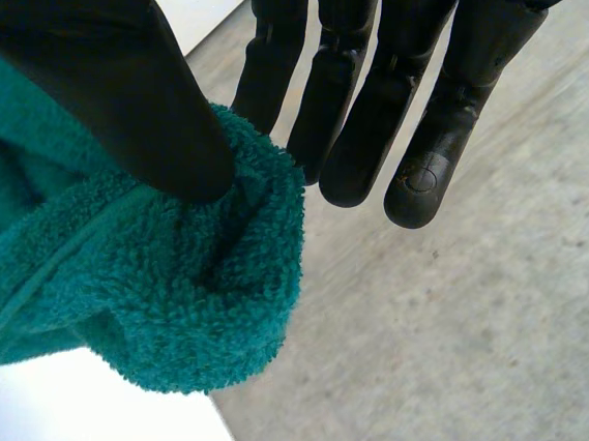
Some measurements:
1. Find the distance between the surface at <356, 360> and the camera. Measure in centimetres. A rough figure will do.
Roughly 61 cm
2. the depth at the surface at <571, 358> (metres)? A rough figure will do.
Roughly 0.52 m
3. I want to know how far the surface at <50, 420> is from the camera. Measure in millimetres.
Roughly 405 mm
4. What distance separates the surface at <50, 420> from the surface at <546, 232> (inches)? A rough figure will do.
Roughly 25 in
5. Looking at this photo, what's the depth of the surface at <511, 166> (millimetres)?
Roughly 603 mm
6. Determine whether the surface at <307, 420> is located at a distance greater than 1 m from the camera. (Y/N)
N
